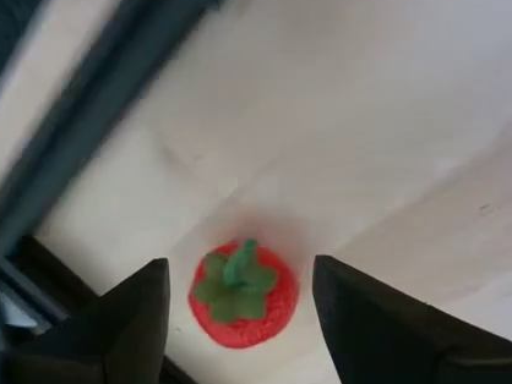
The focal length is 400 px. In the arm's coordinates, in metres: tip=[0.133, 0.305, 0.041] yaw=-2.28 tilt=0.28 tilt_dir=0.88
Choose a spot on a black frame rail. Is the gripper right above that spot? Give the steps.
Black frame rail: at (0, 257)
Spot straight below the gripper: (263, 212)
Gap right in the image ≈ -0.113 m
Gap up in the image ≈ -0.026 m
Image right, in the arm's axes = (cos(yaw), sin(yaw)) = (cos(-2.28), sin(-2.28)) = (-0.651, -0.759)
Image up, in the arm's axes = (-sin(yaw), cos(yaw)) = (0.759, -0.651)
Move = gap right · image right + gap up · image up = -0.113 · (-0.651, -0.759) + (-0.026) · (0.759, -0.651) = (0.054, 0.103) m
Goal = tip + move = (0.133, 0.305) + (0.054, 0.103) = (0.187, 0.408) m
Distance to move = √(0.054² + 0.103²) = 0.116 m
Lined up (within 0.02 m)? 0.116 ≥ 0.02, so no
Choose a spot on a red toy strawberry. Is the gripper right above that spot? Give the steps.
Red toy strawberry: at (243, 295)
Spot straight below the gripper: (263, 212)
Gap right in the image ≈ -0.002 m
Gap up in the image ≈ -0.022 m
Image right, in the arm's axes = (cos(yaw), sin(yaw)) = (cos(-2.28), sin(-2.28)) = (-0.651, -0.759)
Image up, in the arm's axes = (-sin(yaw), cos(yaw)) = (0.759, -0.651)
Move = gap right · image right + gap up · image up = -0.002 · (-0.651, -0.759) + (-0.022) · (0.759, -0.651) = (-0.015, 0.016) m
Goal = tip + move = (0.133, 0.305) + (-0.015, 0.016) = (0.118, 0.321) m
Distance to move = √((-0.015)² + 0.016²) = 0.022 m
Lined up (within 0.02 m)? 0.022 ≥ 0.02, so no
